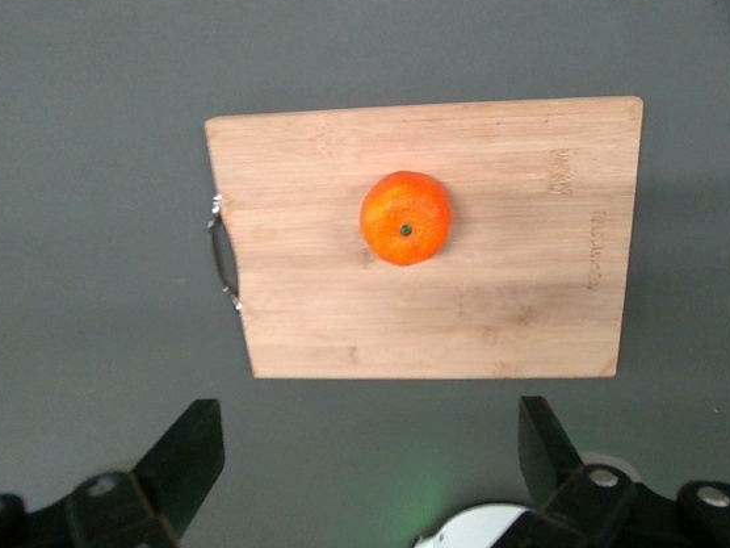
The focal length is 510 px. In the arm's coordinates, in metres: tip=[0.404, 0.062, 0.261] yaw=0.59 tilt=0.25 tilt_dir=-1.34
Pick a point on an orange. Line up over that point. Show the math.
Orange: pixel (405, 213)
Going straight down, the gripper lands at: (415, 234)
Gap right in the picture ≈ -0.007 m
Gap up in the picture ≈ 0.015 m
Picture right, in the arm's axes = (cos(yaw), sin(yaw)) = (cos(0.59), sin(0.59)) = (0.831, 0.556)
Picture up, in the arm's axes = (-sin(yaw), cos(yaw)) = (-0.556, 0.831)
Move = gap right × picture right + gap up × picture up = -0.007 × (0.831, 0.556) + 0.015 × (-0.556, 0.831) = (-0.014, 0.009) m
Target = tip + move = (0.404, 0.062) + (-0.014, 0.009) = (0.390, 0.071) m
Distance to move = √((-0.014)² + 0.009²) = 0.017 m
Lined up already (within 0.02 m)? 0.017 < 0.02, so yes
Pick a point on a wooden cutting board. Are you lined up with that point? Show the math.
Wooden cutting board: pixel (521, 295)
Going straight down, the gripper lands at: (415, 234)
Gap right in the picture ≈ 0.085 m
Gap up in the picture ≈ -0.071 m
Picture right, in the arm's axes = (cos(yaw), sin(yaw)) = (cos(0.59), sin(0.59)) = (0.831, 0.556)
Picture up, in the arm's axes = (-sin(yaw), cos(yaw)) = (-0.556, 0.831)
Move = gap right × picture right + gap up × picture up = 0.085 × (0.831, 0.556) + (-0.071) × (-0.556, 0.831) = (0.110, -0.012) m
Target = tip + move = (0.404, 0.062) + (0.110, -0.012) = (0.514, 0.050) m
Distance to move = √(0.110² + (-0.012)²) = 0.111 m
Lined up (within 0.02 m)? 0.111 ≥ 0.02, so no
